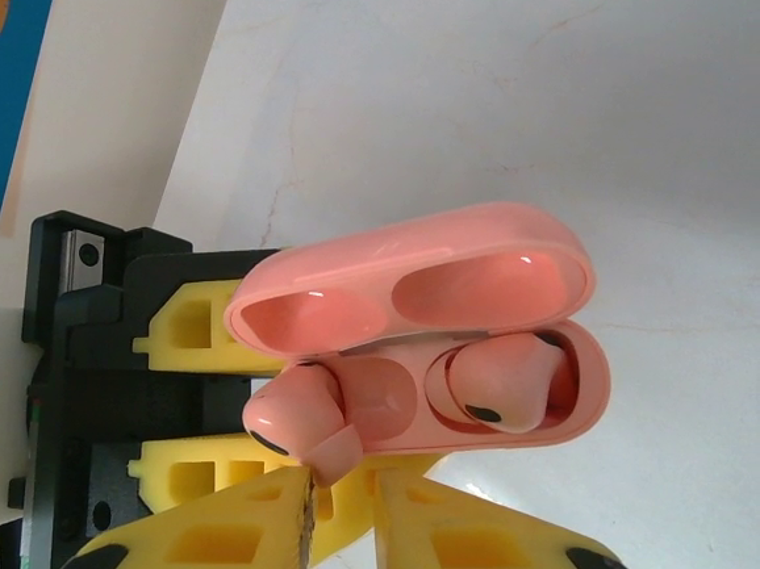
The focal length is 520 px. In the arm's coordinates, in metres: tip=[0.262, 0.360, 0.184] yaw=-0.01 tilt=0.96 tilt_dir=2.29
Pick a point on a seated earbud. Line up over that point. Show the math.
Seated earbud: at (505, 386)
Where the gripper would land: (344, 491)
Offset right in the image ≈ 0.029 m
Offset up in the image ≈ 0.018 m
Image right, in the arm's axes = (cos(yaw), sin(yaw)) = (cos(-0.01), sin(-0.01)) = (1.000, -0.010)
Image up, in the arm's axes = (-sin(yaw), cos(yaw)) = (0.010, 1.000)
Move = offset right × image right + offset up × image up = 0.029 × (1.000, -0.010) + 0.018 × (0.010, 1.000) = (0.029, 0.018) m
Target = tip + move = (0.262, 0.360) + (0.029, 0.018) = (0.291, 0.378) m
Distance to move = √(0.029² + 0.018²) = 0.034 m
Already lined up (within 0.02 m)? 0.034 ≥ 0.02, so no
